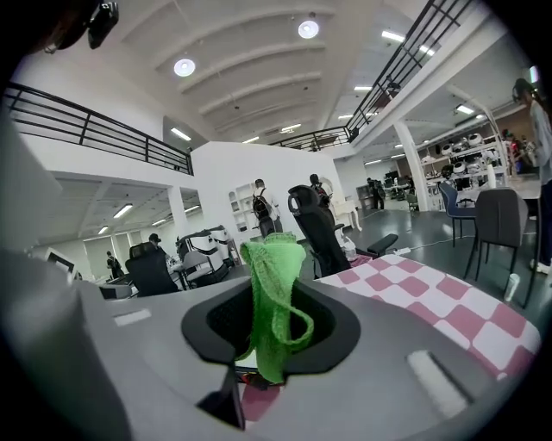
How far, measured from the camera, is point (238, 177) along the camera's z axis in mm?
3304

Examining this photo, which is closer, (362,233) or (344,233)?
(362,233)

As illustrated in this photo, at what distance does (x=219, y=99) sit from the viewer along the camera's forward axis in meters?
4.021

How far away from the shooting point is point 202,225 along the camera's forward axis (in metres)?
5.185

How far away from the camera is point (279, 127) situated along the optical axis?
6802 millimetres

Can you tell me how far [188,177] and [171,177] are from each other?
0.681 m

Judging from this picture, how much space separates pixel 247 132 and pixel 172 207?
619.8cm

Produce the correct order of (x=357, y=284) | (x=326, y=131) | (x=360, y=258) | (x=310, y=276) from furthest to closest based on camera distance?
(x=326, y=131) → (x=310, y=276) → (x=360, y=258) → (x=357, y=284)

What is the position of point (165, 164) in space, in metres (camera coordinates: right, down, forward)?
(-2.951, -1.380, 2.733)

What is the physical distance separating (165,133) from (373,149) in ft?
28.698

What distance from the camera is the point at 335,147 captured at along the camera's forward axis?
14.687 feet

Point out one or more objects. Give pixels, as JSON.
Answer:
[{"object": "green cloth", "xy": [273, 297]}]

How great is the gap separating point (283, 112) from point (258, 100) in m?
1.642

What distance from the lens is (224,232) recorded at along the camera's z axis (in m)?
3.229

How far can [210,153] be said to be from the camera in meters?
3.377

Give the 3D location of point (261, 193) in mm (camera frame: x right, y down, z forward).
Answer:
(-249, -410, 2384)

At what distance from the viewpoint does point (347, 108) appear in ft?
17.046

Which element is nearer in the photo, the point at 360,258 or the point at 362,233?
the point at 360,258
